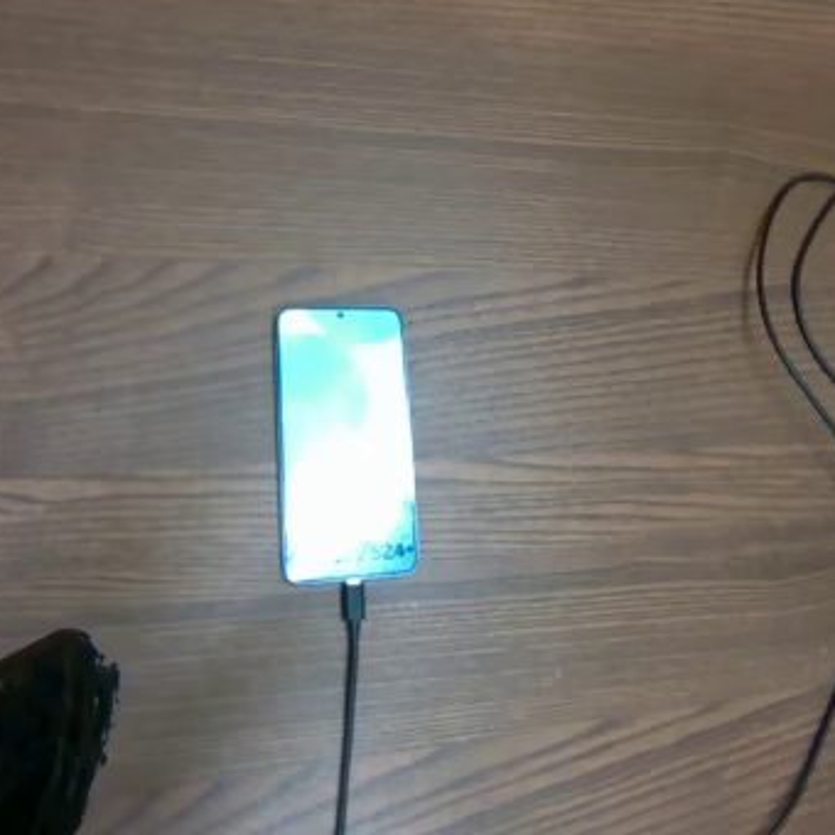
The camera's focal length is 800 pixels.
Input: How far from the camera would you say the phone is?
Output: Around 464 mm.
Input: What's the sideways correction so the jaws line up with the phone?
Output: 89 mm to the left, more or less.
